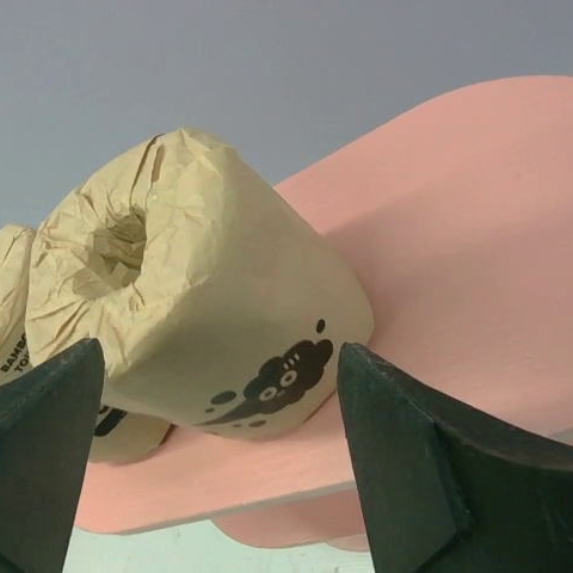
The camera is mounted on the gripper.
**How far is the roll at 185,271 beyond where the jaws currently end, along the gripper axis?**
Roughly 2.5 centimetres.

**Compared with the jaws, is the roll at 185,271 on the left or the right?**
That's left.

